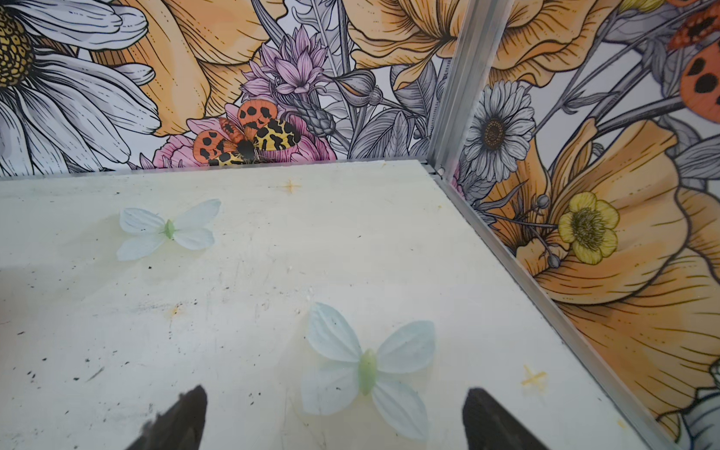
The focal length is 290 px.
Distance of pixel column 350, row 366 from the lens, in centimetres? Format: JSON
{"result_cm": 21.2}

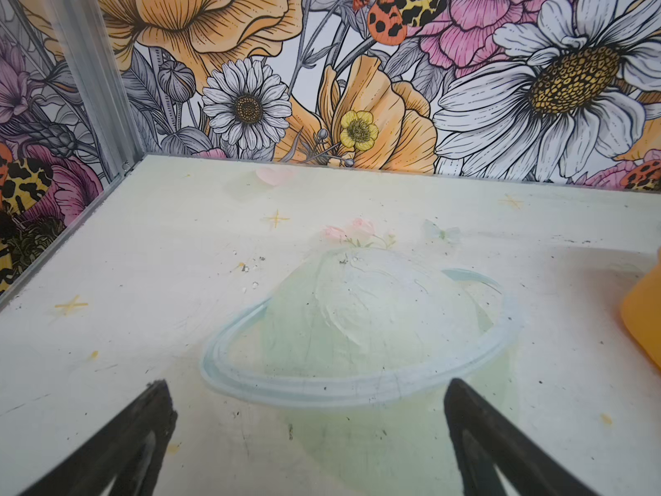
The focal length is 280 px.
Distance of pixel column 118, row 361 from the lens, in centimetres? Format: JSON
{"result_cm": 19.7}

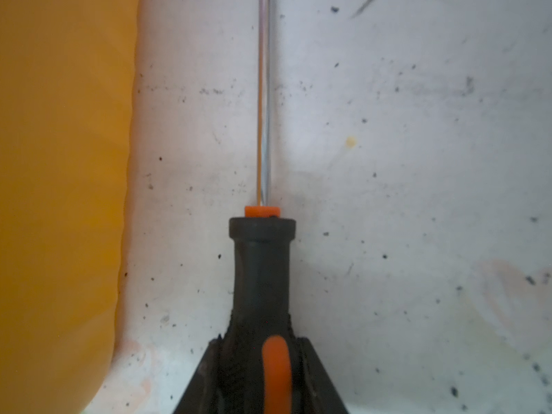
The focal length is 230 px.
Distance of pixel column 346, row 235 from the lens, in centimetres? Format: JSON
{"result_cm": 9.9}

